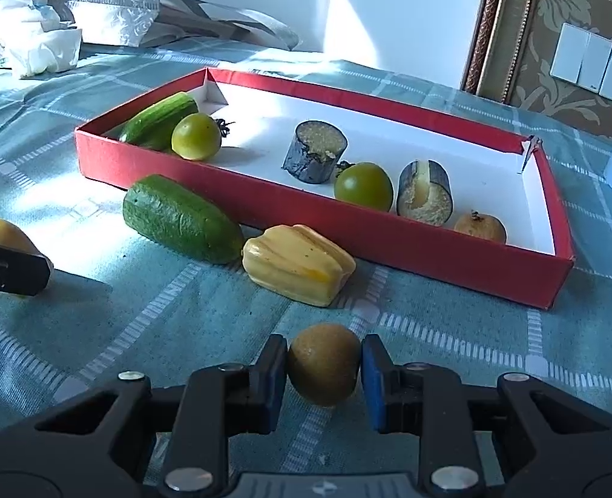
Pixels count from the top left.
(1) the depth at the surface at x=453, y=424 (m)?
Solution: 0.071
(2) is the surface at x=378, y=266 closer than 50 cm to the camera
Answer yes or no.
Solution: yes
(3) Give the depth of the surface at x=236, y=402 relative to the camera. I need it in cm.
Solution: 9.1
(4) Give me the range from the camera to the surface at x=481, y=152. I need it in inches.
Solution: 14.5
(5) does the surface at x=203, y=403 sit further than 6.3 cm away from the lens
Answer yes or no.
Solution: yes
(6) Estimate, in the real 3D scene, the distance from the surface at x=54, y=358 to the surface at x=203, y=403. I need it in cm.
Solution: 12.3
